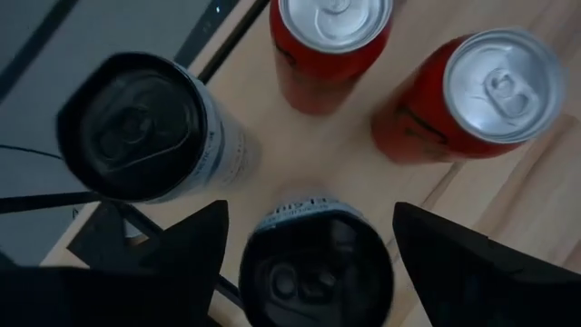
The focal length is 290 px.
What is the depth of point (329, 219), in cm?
10.3
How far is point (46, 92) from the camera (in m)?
1.181
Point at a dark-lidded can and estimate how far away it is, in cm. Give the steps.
Pixel: (154, 144)
Edge pixels: (101, 193), (206, 89)
Size in pixels = √((206 - 101)² + (193 - 89)²) = 148 px
Actual size ≈ 5.2 cm
Depth = focal length × actual size / size in pixels = 290 × 5.2 / 148 = 10.2 cm
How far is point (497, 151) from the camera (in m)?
0.143
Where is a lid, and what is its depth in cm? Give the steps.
Pixel: (503, 76)
Edge pixels: (504, 29), (504, 143)
Size in pixels = 143 - 29 = 114 px
Actual size ≈ 5.4 cm
Depth = focal length × actual size / size in pixels = 290 × 5.4 / 114 = 13.7 cm
